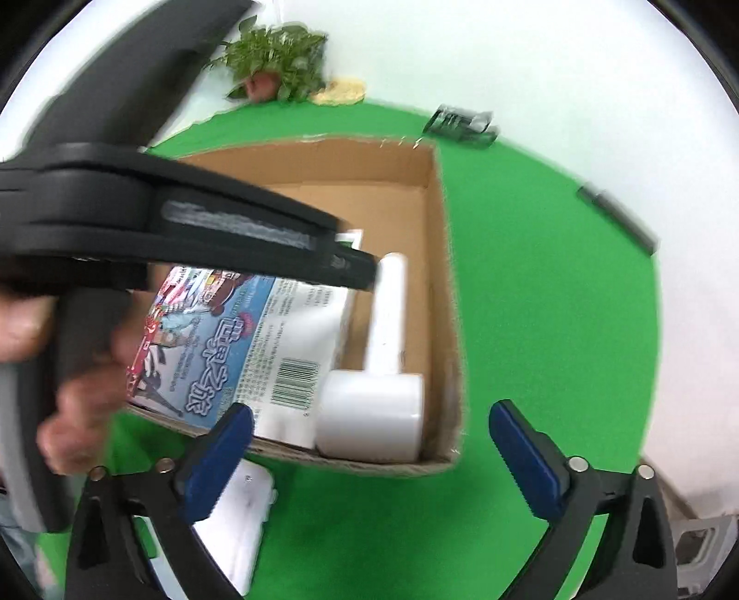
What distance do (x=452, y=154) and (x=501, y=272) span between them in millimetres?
328

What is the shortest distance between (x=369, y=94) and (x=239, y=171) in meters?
0.69

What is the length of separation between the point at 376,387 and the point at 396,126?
0.65m

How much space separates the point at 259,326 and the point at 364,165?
0.821ft

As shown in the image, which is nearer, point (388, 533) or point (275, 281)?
point (388, 533)

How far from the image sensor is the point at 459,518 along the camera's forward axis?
16.4cm

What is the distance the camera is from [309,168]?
334mm

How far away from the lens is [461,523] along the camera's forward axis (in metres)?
0.16

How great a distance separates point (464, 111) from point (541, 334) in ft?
2.19

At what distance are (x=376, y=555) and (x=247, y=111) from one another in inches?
47.59

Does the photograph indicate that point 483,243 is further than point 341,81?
No

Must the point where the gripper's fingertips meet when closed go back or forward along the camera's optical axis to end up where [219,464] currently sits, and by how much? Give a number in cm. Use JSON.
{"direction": "back", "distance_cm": 5.6}

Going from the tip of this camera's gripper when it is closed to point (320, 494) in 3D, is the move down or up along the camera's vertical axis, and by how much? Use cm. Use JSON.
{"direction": "down", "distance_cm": 9.0}

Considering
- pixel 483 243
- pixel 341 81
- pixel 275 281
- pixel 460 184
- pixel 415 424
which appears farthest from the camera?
pixel 341 81

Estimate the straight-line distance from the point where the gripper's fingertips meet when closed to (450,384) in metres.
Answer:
0.05

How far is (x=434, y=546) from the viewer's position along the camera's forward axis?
0.15 m

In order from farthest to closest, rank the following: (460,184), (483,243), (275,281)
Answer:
(460,184), (483,243), (275,281)

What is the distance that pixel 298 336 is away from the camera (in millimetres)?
193

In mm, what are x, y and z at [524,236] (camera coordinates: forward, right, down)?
(338, 213, -113)

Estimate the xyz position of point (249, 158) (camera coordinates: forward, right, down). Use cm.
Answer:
(31.9, -16.5, -22.0)

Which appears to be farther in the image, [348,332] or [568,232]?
[568,232]

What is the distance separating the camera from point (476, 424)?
8.09 inches

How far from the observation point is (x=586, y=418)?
0.657 feet

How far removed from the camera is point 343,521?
164 mm

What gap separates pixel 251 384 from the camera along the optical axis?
176mm

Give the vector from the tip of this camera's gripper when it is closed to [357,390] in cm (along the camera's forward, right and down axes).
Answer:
(3.3, -0.9, 0.5)

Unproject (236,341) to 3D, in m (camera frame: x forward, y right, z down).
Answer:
(0.195, -0.100, 0.017)
